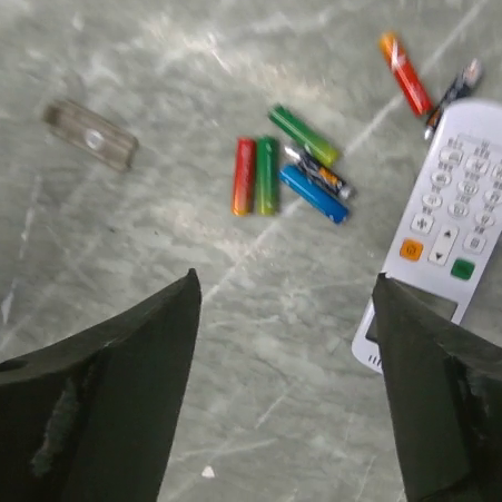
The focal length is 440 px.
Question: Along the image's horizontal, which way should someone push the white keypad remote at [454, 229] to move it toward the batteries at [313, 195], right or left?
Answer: left

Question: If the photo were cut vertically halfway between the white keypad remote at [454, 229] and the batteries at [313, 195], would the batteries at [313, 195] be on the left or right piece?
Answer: left

